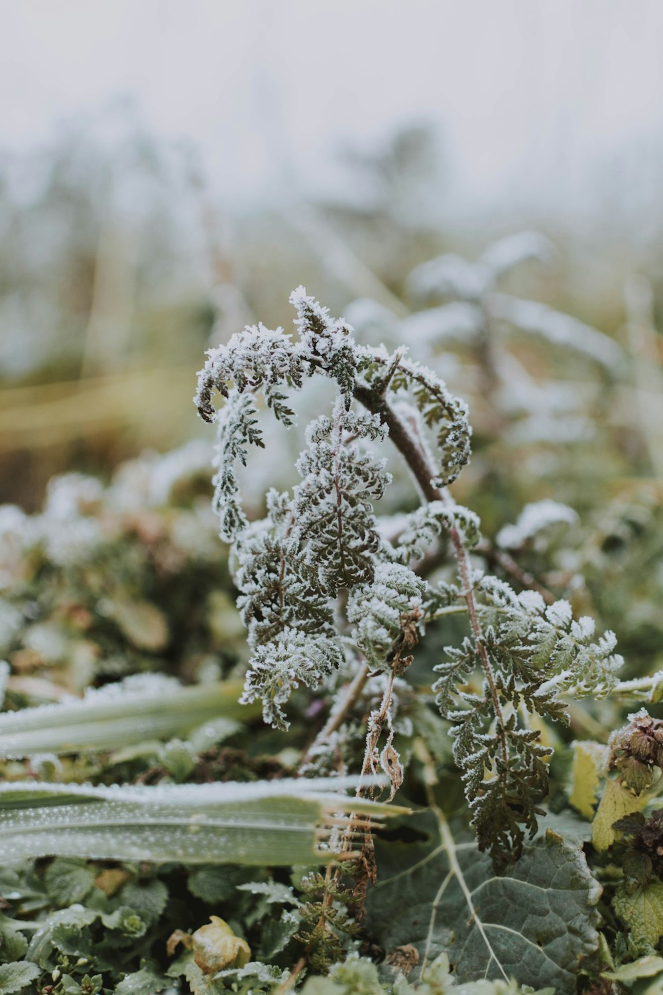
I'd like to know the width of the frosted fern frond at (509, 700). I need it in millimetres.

Just about 54 mm.

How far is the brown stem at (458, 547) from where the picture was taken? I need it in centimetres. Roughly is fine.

32 cm.

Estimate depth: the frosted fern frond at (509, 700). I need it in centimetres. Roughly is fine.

Around 28 cm.

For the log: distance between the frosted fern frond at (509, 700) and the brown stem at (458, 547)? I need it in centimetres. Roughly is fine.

I get 6 cm.

